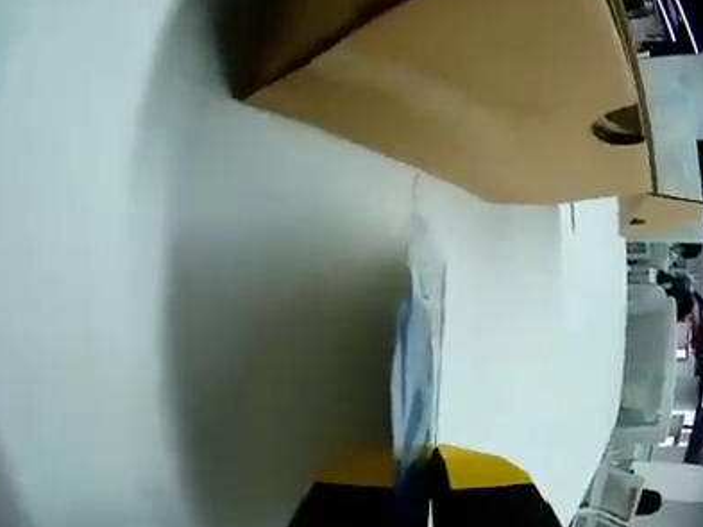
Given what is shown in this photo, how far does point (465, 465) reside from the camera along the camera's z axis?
0.088m

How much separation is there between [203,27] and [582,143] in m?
0.129

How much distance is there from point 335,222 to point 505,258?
13.4 cm

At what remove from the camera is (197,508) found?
8.7 cm

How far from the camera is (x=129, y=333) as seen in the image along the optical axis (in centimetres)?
8.2

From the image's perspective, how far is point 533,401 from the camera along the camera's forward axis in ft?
0.832

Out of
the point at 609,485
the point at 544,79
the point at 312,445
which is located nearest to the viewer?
the point at 544,79

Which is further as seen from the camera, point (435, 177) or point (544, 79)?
point (435, 177)

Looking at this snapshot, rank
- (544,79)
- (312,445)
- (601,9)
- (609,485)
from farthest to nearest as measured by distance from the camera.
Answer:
(609,485) > (312,445) > (544,79) > (601,9)

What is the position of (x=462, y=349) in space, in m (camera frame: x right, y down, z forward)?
(0.055, 0.043, 0.179)

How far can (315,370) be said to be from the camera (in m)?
0.119

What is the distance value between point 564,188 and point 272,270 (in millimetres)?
138

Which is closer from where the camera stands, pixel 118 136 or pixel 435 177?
pixel 118 136

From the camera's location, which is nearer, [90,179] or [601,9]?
[601,9]

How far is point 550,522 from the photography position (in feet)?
0.188

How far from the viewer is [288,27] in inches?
3.37

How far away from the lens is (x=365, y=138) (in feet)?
0.413

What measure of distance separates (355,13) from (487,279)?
16.5cm

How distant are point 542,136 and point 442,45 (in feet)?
0.195

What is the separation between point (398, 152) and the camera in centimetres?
13.9

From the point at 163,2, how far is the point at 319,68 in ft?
0.197

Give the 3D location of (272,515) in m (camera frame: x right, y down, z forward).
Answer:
(-0.029, 0.081, 0.102)

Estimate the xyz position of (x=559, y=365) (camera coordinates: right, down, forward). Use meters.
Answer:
(0.189, 0.094, 0.300)
